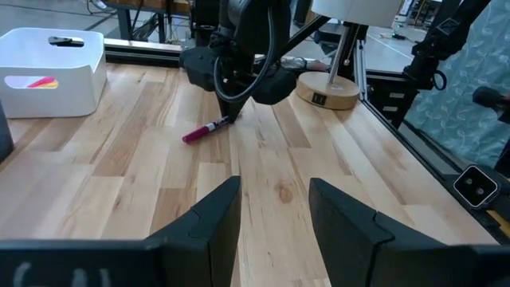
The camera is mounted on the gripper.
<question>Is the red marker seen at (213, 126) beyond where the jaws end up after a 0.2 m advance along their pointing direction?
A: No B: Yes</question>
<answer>B</answer>
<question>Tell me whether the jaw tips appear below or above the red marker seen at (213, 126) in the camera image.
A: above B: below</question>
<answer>B</answer>
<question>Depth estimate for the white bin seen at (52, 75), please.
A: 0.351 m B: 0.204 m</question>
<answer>A</answer>
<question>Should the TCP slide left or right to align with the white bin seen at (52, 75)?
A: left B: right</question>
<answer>A</answer>
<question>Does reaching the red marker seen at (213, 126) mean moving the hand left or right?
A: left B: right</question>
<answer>A</answer>
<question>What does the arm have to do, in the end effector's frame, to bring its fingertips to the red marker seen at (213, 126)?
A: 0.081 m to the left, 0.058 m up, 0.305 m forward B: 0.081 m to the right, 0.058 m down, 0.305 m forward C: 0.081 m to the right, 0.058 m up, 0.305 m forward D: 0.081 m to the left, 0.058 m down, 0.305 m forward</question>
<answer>D</answer>
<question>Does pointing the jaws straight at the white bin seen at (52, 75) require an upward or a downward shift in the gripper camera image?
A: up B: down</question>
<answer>A</answer>
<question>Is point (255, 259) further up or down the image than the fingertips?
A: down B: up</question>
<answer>A</answer>
